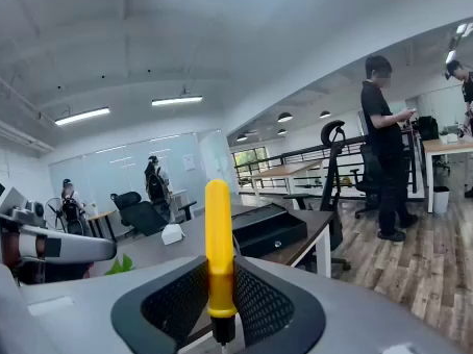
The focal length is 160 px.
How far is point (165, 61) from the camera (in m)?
2.946
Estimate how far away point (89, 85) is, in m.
2.574
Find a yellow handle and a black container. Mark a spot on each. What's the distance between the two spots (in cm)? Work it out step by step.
Yellow handle: pixel (217, 195), depth ≈ 11.6 cm
Black container: pixel (263, 229), depth ≈ 58.7 cm
Difference across the image ≈ 23.8 cm
Depth difference = 58.7 − 11.6 = 47.1 cm
Distance = √(difference across the image² + depth difference²) = √(23.8² + 47.1²) = 52.8 cm
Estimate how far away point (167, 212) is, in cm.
261.4
